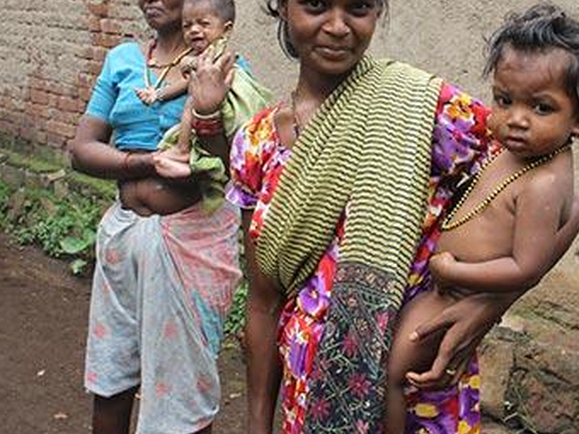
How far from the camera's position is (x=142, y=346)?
2.75 metres

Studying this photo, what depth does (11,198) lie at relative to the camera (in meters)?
6.96

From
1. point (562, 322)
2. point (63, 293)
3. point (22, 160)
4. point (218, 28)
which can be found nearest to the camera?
point (218, 28)

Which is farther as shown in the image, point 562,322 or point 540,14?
point 562,322

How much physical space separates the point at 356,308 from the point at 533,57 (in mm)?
547

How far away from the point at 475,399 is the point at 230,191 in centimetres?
64

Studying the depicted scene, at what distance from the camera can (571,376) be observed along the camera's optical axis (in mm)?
3459

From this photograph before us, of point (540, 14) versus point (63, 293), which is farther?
point (63, 293)

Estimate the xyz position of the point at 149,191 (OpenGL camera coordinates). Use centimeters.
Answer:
(-41, 8, -268)

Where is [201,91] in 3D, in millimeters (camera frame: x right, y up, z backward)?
(-215, 312, -2201)

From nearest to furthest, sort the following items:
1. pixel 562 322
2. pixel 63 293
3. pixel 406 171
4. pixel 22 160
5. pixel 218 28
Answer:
1. pixel 406 171
2. pixel 218 28
3. pixel 562 322
4. pixel 63 293
5. pixel 22 160

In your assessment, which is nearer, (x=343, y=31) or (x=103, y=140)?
(x=343, y=31)

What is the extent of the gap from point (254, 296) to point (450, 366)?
0.42m

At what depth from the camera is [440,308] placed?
1586mm

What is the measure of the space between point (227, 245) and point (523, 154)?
138 cm

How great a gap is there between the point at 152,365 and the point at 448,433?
1.29m

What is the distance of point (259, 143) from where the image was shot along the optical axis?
1.75 meters

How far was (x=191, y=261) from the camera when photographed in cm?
271

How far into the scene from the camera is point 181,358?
2743 mm

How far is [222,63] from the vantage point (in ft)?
7.27

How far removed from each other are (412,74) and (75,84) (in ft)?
17.4

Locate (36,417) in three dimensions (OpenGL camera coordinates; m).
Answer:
(-1.09, -0.87, -4.06)

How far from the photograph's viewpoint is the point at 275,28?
4823mm
